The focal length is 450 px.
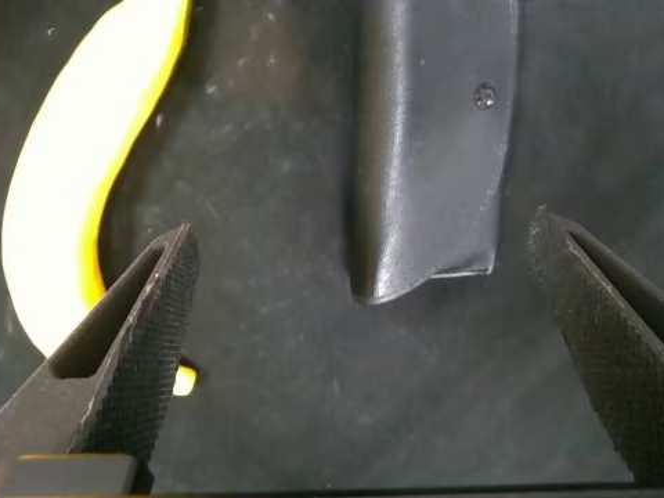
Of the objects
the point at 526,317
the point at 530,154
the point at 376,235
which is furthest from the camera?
the point at 526,317

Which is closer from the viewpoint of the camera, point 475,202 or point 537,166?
point 475,202

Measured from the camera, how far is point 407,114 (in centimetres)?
17.0

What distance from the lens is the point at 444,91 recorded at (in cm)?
17.1

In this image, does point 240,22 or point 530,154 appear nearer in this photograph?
point 240,22

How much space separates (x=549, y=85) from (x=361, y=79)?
0.299ft

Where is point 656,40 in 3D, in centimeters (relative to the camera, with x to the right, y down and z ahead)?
(14.7, -9.4, 20.1)

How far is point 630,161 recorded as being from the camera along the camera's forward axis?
0.215 m

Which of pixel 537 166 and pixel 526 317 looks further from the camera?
pixel 526 317

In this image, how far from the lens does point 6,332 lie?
224 millimetres

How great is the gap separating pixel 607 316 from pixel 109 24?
0.188 m

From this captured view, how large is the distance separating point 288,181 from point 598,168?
5.87 inches

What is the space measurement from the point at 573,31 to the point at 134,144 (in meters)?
0.204

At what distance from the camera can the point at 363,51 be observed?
0.584 ft

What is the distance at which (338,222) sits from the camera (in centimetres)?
21.7

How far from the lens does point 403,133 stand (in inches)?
6.78

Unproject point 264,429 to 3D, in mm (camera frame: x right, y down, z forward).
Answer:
(-37, 99, 245)

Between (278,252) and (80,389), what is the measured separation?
150mm

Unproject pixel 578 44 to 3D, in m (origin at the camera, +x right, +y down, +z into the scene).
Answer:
(0.111, -0.092, 0.200)

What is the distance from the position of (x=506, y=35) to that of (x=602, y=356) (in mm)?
133

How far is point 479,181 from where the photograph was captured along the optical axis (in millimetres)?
186

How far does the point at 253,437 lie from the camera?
24.6cm

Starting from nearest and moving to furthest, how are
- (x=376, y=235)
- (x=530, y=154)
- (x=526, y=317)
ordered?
(x=376, y=235), (x=530, y=154), (x=526, y=317)
